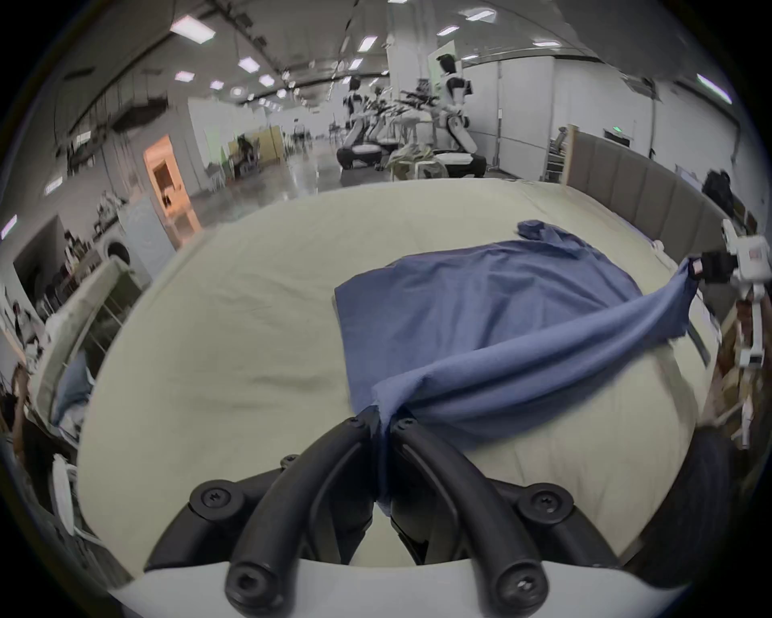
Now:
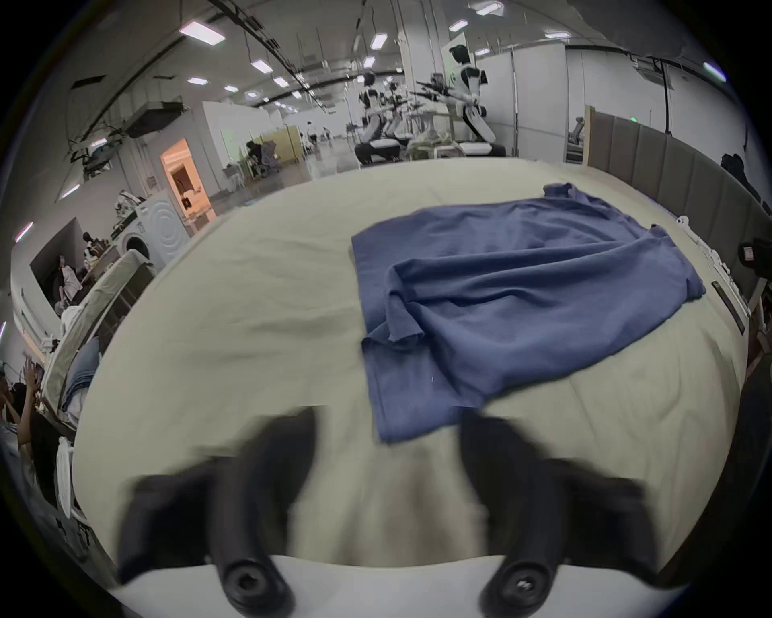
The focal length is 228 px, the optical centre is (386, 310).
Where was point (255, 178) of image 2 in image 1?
[236, 178]
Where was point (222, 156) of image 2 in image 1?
[204, 154]
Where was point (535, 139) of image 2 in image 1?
[516, 150]
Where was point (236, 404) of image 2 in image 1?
[249, 448]
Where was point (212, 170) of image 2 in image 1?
[193, 168]
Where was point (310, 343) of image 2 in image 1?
[305, 398]
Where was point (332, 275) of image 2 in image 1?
[318, 330]
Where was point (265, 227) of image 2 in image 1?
[250, 257]
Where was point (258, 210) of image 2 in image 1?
[241, 231]
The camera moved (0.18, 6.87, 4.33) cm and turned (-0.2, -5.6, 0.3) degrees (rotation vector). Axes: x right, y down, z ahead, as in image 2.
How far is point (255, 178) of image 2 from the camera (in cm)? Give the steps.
In image 1: (236, 178)
Lens distortion: too large to triangulate
Estimated depth ≈ 521.1 cm
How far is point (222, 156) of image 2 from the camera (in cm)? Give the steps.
In image 1: (204, 154)
Lens distortion: too large to triangulate
Estimated depth ≈ 429.1 cm
